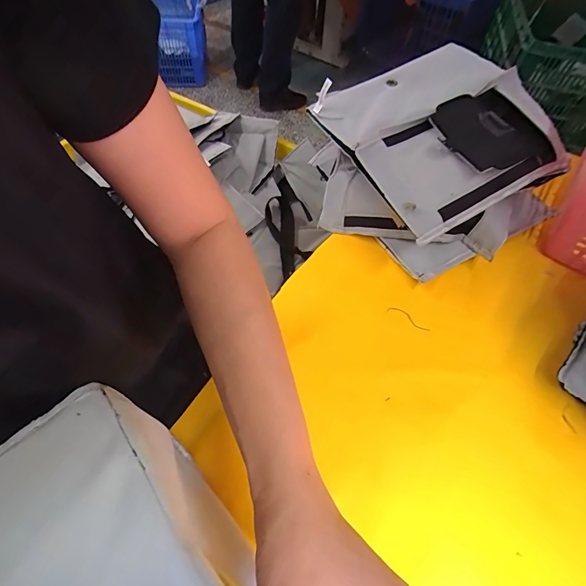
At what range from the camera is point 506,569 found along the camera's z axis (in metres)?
0.282

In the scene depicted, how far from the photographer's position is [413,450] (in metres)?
0.331

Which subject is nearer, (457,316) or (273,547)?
(273,547)

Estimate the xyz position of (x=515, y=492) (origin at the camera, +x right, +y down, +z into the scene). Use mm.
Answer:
(189, 170, 309)

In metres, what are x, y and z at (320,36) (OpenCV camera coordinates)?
(0.148, -1.379, 1.952)

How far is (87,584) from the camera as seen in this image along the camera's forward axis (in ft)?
0.583

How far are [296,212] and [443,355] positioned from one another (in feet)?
2.384

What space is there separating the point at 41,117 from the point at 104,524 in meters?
0.214

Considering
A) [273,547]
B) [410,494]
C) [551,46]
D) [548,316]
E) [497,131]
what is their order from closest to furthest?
[273,547], [410,494], [497,131], [548,316], [551,46]

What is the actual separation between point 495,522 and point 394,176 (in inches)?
12.95

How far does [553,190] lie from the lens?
0.487 metres

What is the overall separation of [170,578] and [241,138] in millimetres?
1027

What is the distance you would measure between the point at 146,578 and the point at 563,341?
422 mm

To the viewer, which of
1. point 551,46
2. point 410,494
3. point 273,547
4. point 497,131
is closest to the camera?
point 273,547

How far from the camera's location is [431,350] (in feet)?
1.252

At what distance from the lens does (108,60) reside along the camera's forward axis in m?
0.196

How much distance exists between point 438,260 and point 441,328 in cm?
8.8

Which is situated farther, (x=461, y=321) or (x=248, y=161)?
(x=248, y=161)

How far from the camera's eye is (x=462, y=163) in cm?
36.4

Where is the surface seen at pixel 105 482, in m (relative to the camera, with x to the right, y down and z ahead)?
(-0.108, 0.109, 0.210)

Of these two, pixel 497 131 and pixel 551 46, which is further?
pixel 551 46

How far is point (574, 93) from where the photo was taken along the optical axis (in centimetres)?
105.7

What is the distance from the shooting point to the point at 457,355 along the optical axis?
0.378 m
